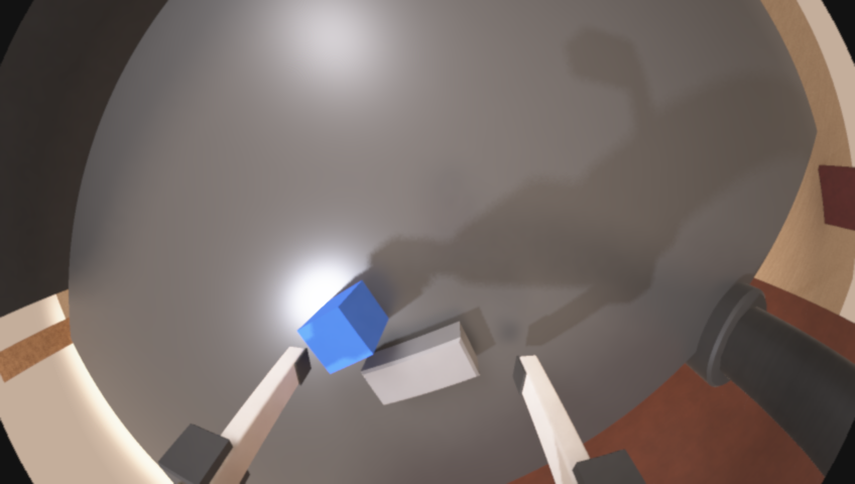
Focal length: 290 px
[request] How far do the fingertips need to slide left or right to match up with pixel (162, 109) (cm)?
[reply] 19.9 centimeters to the left
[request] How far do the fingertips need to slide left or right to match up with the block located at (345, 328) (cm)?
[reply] 2.6 centimeters to the left
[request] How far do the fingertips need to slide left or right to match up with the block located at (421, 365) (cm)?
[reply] 0.6 centimeters to the right
